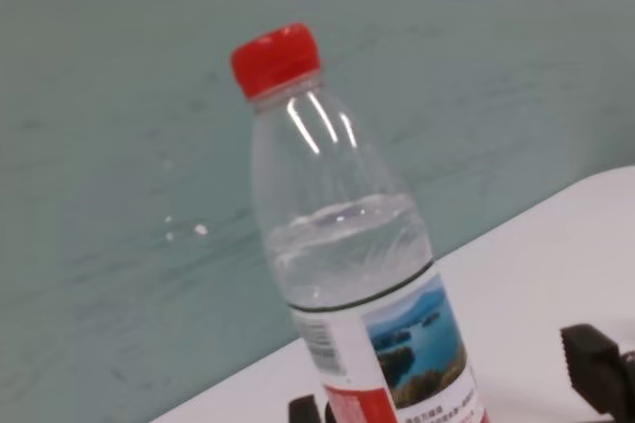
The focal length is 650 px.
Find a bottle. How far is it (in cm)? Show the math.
Pixel: (344, 238)
Endpoints: (272, 275), (421, 219)
Span in the image = sqrt((421 - 272)^2 + (275 - 219)^2) = 159 px
Physical span ≈ 6.3 cm
Depth = focal length * physical span / span in the image = 650 * 6.3 / 159 = 25.8 cm
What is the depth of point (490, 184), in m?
0.67
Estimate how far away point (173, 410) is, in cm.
52.7
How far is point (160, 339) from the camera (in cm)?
52.5
